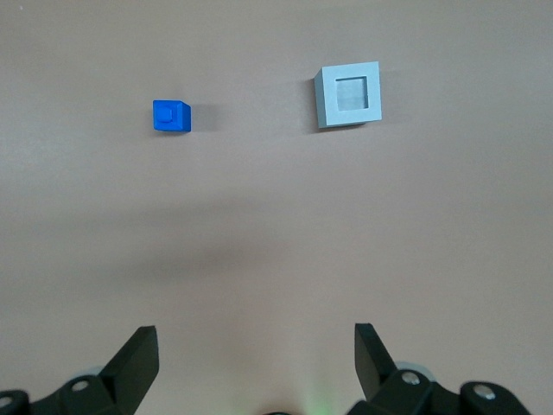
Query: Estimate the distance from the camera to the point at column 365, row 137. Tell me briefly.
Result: Depth: 0.615 m.
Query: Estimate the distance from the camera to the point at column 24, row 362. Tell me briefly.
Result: Depth: 0.658 m.
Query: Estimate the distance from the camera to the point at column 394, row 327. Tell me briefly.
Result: Depth: 0.684 m.
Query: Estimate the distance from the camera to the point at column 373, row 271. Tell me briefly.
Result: Depth: 0.660 m.
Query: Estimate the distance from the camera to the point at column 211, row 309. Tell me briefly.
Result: Depth: 0.657 m.
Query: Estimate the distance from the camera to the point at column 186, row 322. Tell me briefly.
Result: Depth: 0.659 m.
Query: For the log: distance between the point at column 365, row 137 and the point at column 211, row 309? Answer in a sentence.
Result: They're about 0.445 m apart.
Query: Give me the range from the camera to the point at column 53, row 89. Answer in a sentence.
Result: The camera is 0.573 m from the point at column 53, row 89.
